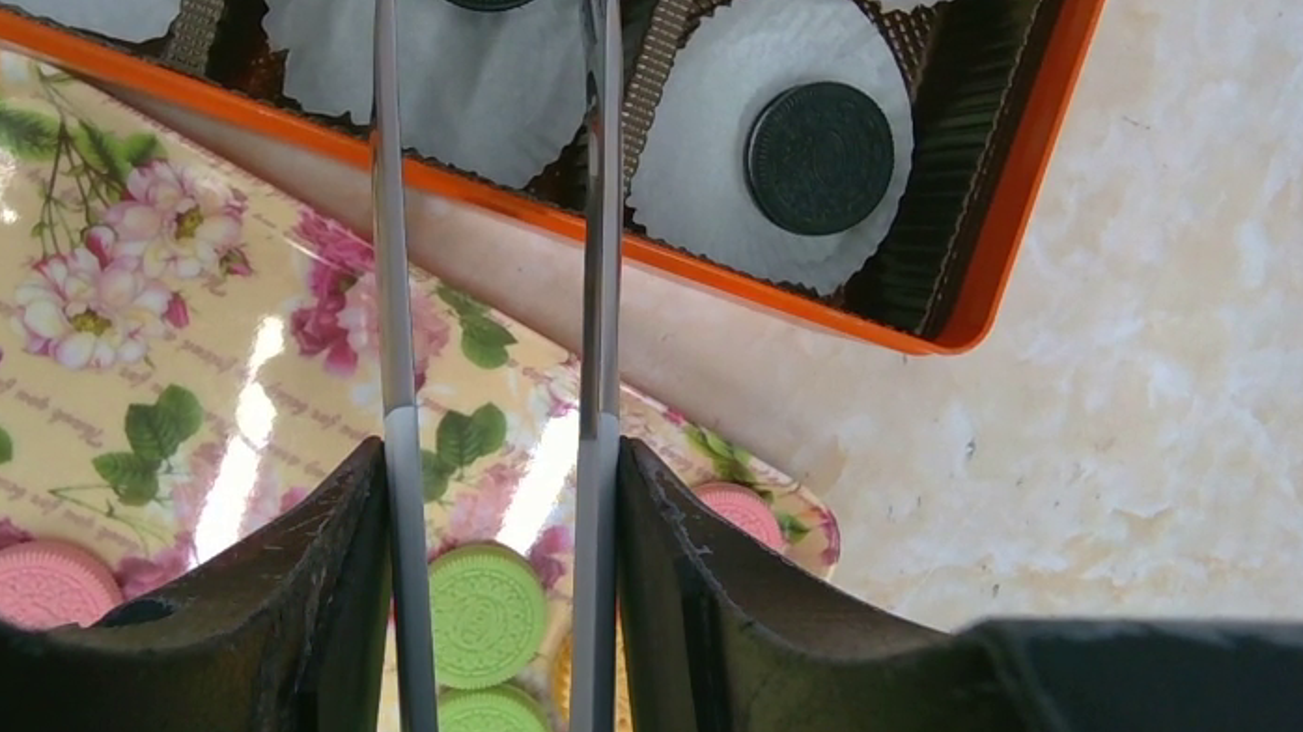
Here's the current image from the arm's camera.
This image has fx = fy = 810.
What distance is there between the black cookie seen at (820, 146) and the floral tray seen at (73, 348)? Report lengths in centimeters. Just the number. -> 22
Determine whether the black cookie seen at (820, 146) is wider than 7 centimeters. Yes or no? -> no
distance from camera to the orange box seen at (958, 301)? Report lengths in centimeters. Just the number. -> 22
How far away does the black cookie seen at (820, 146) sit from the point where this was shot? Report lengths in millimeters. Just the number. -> 245
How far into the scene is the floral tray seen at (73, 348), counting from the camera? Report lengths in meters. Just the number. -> 0.22
